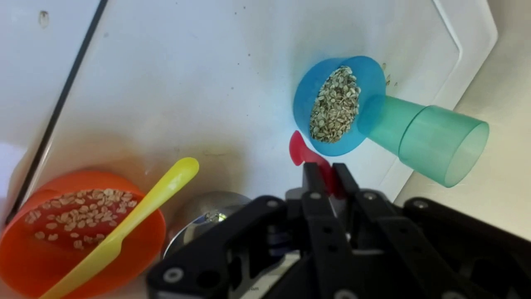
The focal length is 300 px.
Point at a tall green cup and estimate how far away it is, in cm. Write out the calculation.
Location: (436, 138)
Edge pixels: (409, 166), (440, 107)
Span in the image = √((440 − 409)² + (166 − 107)²) = 67 px
True span ≈ 7.7 cm
Distance from the camera = focal length × true span ÷ span in the image = 300 × 7.7 ÷ 67 = 34.5 cm
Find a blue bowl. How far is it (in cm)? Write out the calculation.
Location: (367, 72)
Edge pixels: (339, 58), (339, 155)
Span in the image = 155 − 58 = 97 px
True span ≈ 11.6 cm
Distance from the camera = focal length × true span ÷ span in the image = 300 × 11.6 ÷ 97 = 35.9 cm
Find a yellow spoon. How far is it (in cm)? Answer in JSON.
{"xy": [183, 170], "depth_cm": 24.6}
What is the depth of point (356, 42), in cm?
37.1
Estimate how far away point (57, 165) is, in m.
0.251
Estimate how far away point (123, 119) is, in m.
0.263
